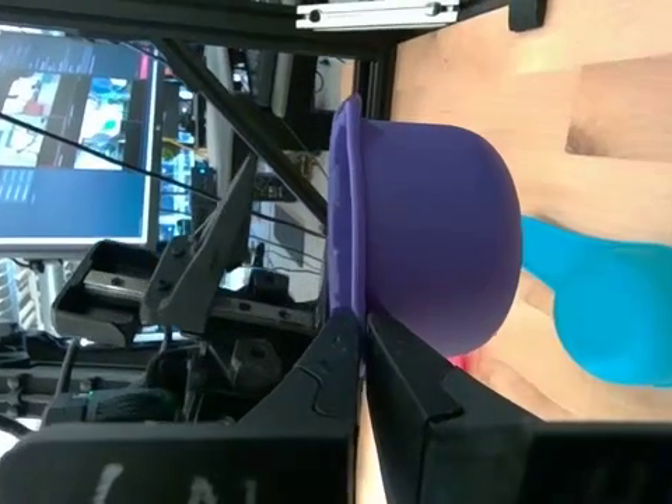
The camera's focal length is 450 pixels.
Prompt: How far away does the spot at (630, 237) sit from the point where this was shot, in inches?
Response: It's roughly 8.8in from the lens.

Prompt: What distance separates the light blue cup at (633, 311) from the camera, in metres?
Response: Roughly 0.187m.

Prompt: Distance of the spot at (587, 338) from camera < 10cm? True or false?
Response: false

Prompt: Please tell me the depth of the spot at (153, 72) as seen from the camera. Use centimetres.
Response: 111.5cm or so.

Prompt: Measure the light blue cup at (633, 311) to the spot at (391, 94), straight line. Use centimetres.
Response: About 36.0cm.

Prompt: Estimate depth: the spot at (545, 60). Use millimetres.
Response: The depth is 276mm.

